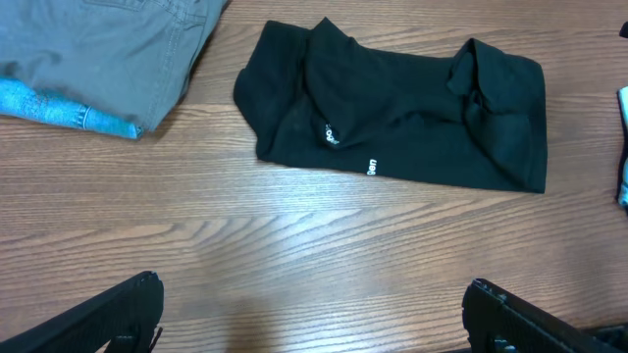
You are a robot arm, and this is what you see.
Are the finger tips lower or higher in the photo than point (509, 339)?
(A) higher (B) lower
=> (A)
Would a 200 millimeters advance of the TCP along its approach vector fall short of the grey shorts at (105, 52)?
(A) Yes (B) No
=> (A)
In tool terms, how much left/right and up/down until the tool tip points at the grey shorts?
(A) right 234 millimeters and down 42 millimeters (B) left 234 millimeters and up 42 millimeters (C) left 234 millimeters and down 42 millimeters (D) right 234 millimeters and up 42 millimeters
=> (B)
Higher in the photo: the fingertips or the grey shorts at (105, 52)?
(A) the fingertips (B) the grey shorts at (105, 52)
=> (B)
